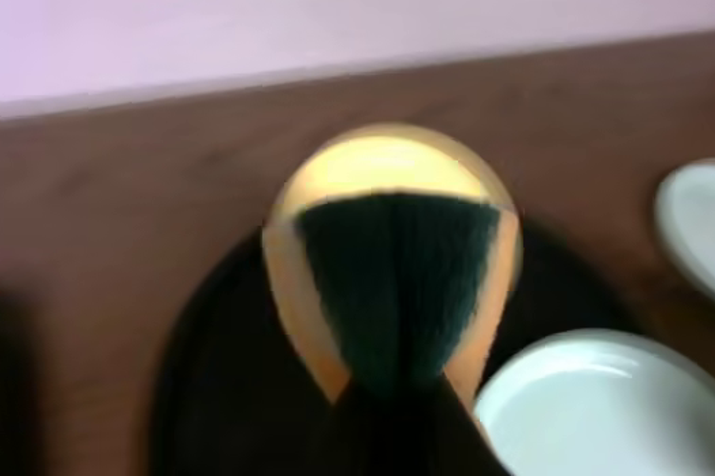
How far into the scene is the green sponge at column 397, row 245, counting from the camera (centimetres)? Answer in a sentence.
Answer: The green sponge at column 397, row 245 is at a depth of 9.0 cm.
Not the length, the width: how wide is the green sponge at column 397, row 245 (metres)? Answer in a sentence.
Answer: For the green sponge at column 397, row 245, the width is 0.035 m.
